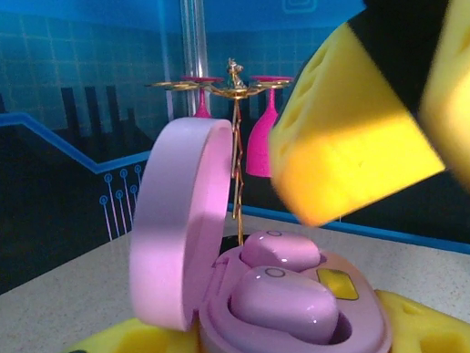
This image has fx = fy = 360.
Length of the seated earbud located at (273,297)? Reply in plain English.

It's 2.0 cm long.

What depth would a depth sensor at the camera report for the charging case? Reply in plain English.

I'd estimate 5.5 cm.

